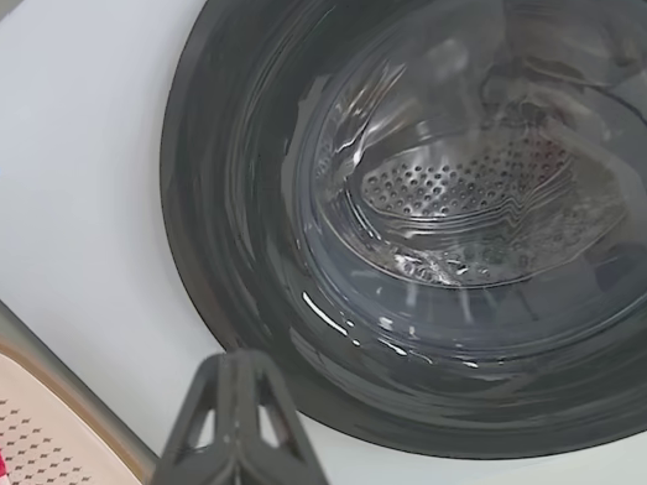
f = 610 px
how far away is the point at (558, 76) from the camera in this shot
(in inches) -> Around 19.1 inches
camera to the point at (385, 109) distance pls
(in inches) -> Around 20.2 inches
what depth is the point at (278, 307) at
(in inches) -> Around 21.4 inches
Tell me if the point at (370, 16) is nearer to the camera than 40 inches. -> Yes
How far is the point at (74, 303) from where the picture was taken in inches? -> Around 23.1 inches
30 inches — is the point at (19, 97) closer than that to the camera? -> Yes
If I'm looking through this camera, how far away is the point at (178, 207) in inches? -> Around 19.5 inches
